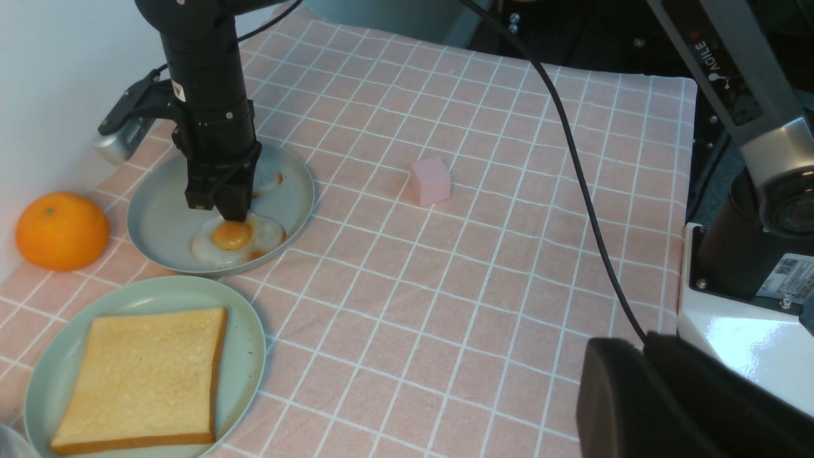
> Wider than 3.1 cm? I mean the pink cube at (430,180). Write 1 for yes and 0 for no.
1
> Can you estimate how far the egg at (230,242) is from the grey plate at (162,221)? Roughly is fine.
9 cm
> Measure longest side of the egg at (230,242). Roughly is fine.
10 cm
